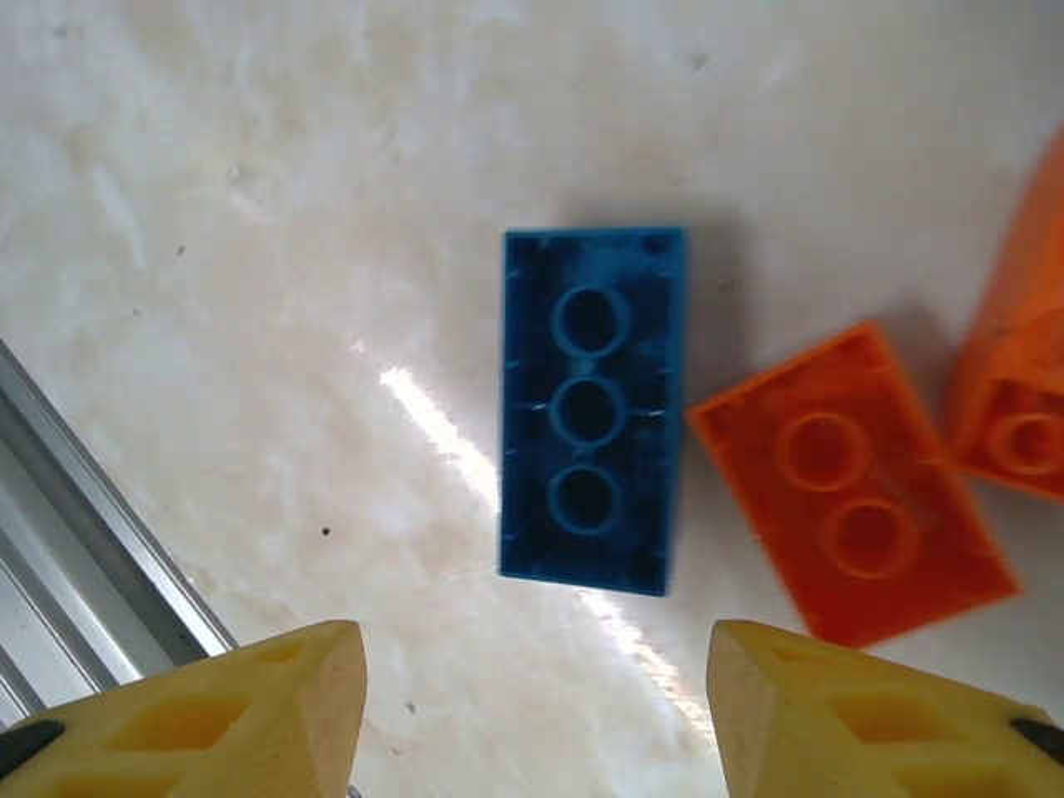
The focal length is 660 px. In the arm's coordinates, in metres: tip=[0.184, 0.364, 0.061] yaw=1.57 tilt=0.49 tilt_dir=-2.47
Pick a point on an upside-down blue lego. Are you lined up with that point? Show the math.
Upside-down blue lego: pixel (594, 408)
Where the gripper would land: (580, 591)
Gap right in the image ≈ 0.001 m
Gap up in the image ≈ 0.033 m
Image right, in the arm's axes = (cos(yaw), sin(yaw)) = (cos(1.57), sin(1.57)) = (0.001, 1.000)
Image up, in the arm's axes = (-sin(yaw), cos(yaw)) = (-1.000, 0.001)
Move = gap right × image right + gap up × image up = 0.001 × (0.001, 1.000) + 0.033 × (-1.000, 0.001) = (-0.033, 0.001) m
New position = tip + move = (0.184, 0.364) + (-0.033, 0.001) = (0.151, 0.365) m
Distance to move = √((-0.033)² + 0.001²) = 0.033 m
Lined up (within 0.02 m)? 0.033 ≥ 0.02, so no
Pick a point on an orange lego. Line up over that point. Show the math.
Orange lego: pixel (852, 481)
Where the gripper would land: (580, 591)
Gap right in the image ≈ 0.045 m
Gap up in the image ≈ 0.022 m
Image right, in the arm's axes = (cos(yaw), sin(yaw)) = (cos(1.57), sin(1.57)) = (0.001, 1.000)
Image up, in the arm's axes = (-sin(yaw), cos(yaw)) = (-1.000, 0.001)
Move = gap right × image right + gap up × image up = 0.045 × (0.001, 1.000) + 0.022 × (-1.000, 0.001) = (-0.022, 0.045) m
New position = tip + move = (0.184, 0.364) + (-0.022, 0.045) = (0.162, 0.409) m
Distance to move = √((-0.022)² + 0.045²) = 0.050 m
Already lined up (within 0.02 m)? 0.050 ≥ 0.02, so no
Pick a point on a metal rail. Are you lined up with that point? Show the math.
Metal rail: pixel (102, 547)
Where the gripper would land: (580, 591)
Gap right in the image ≈ -0.144 m
Gap up in the image ≈ -0.011 m (as if seen from straight overhead; perspective puts the point's pixel above the landing spot)
Image right, in the arm's axes = (cos(yaw), sin(yaw)) = (cos(1.57), sin(1.57)) = (0.001, 1.000)
Image up, in the arm's axes = (-sin(yaw), cos(yaw)) = (-1.000, 0.001)
Move = gap right × image right + gap up × image up = -0.144 × (0.001, 1.000) + (-0.011) × (-1.000, 0.001) = (0.011, -0.144) m
New position = tip + move = (0.184, 0.364) + (0.011, -0.144) = (0.195, 0.220) m
Distance to move = √(0.011² + (-0.144)²) = 0.144 m
Lined up (within 0.02 m)? 0.144 ≥ 0.02, so no
